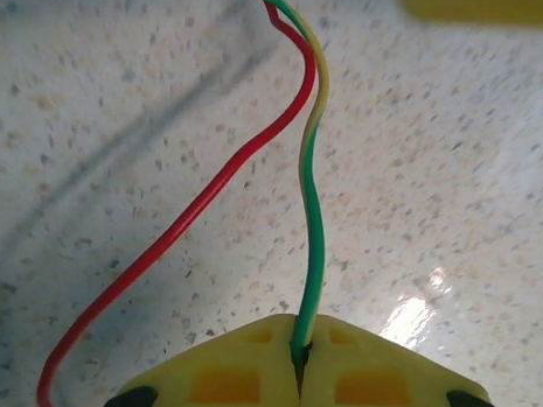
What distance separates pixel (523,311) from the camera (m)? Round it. 0.17 m.
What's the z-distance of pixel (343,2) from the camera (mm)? 164 mm.
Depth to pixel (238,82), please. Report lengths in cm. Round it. 15 cm.
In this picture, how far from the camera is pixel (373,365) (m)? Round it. 0.07 m.
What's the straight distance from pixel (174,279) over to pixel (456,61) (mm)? 133 mm.
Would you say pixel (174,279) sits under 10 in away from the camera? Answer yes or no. Yes.
